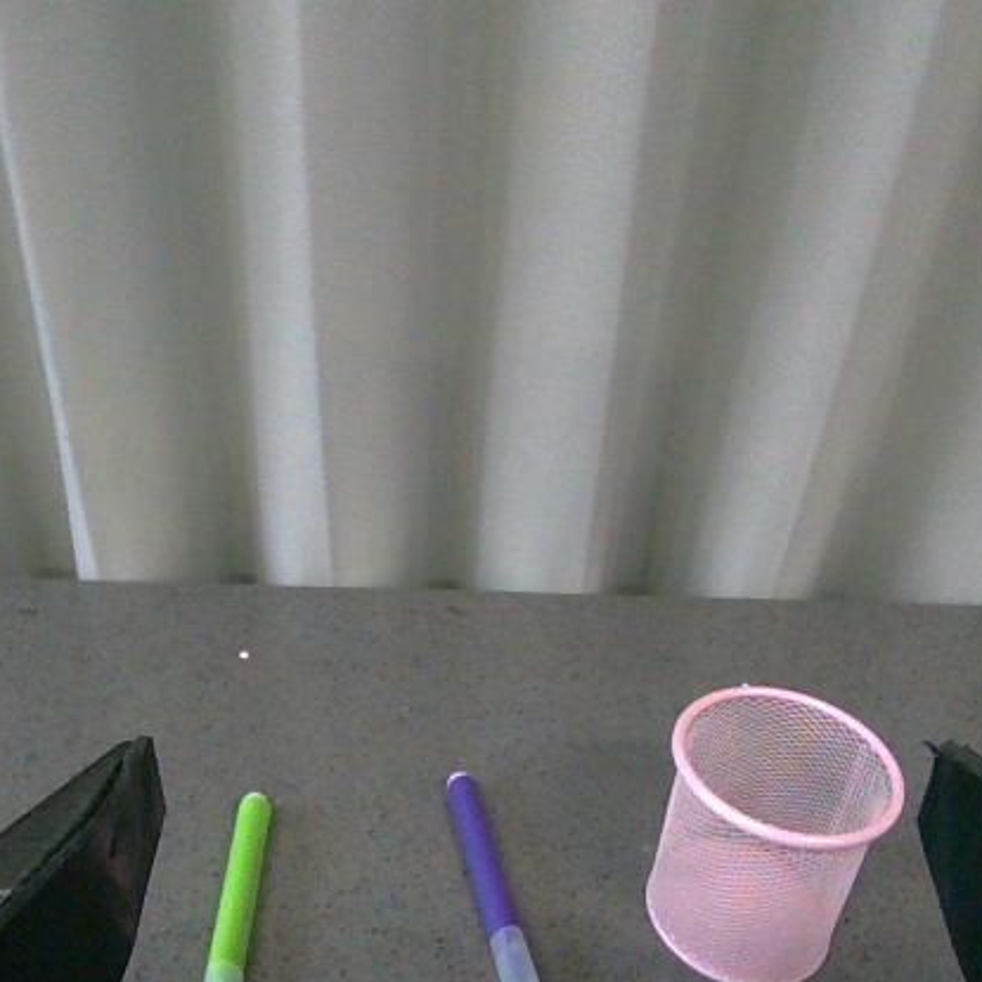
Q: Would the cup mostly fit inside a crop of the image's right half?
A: yes
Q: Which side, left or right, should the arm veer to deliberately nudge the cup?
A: right
